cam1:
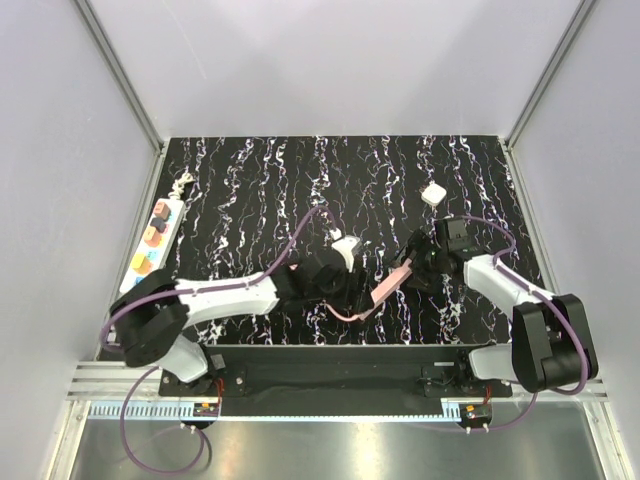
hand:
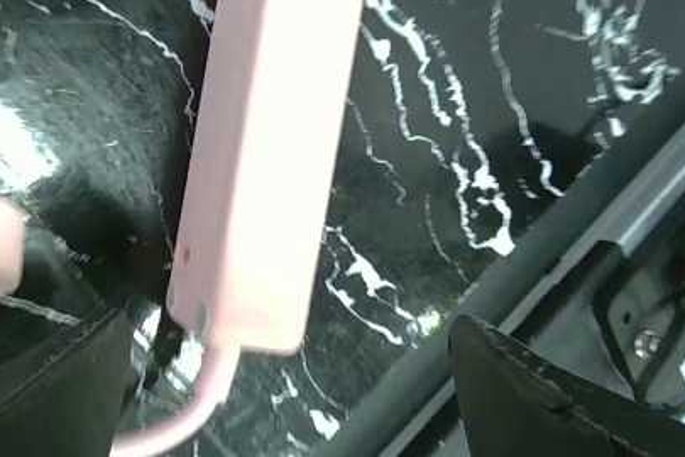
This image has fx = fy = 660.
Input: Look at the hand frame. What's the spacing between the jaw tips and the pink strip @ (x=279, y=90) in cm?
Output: Around 6.3 cm to the pink strip @ (x=279, y=90).
